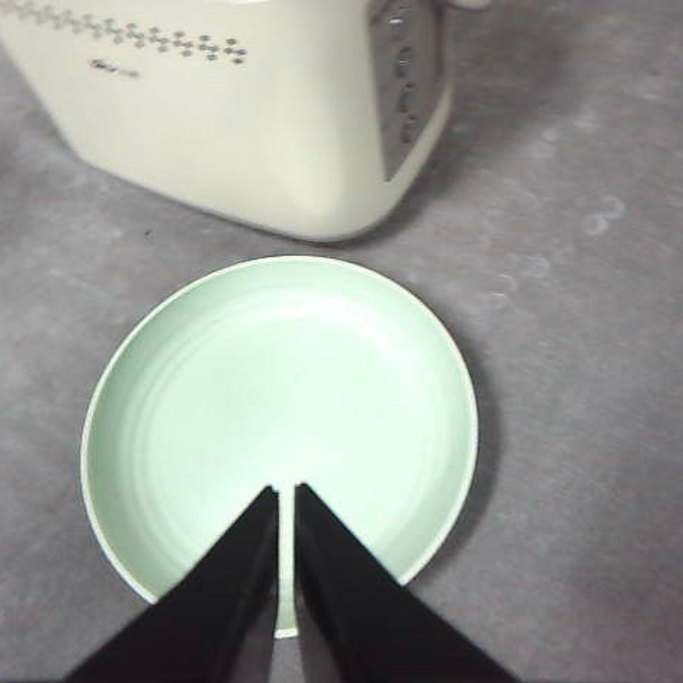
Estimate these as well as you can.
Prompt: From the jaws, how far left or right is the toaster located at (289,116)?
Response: Approximately 0.003 m right.

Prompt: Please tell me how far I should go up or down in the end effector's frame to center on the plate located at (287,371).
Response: It's 0.074 m down in the gripper's frame.

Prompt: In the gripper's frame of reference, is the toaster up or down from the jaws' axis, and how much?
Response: I'd say 0.061 m up.

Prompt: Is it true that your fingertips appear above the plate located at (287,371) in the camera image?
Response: No.

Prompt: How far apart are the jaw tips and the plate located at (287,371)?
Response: 0.246 m.

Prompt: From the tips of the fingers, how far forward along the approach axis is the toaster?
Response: Estimated 0.220 m.

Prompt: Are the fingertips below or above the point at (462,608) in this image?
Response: The fingertips appear above the point at (462,608) in the image.

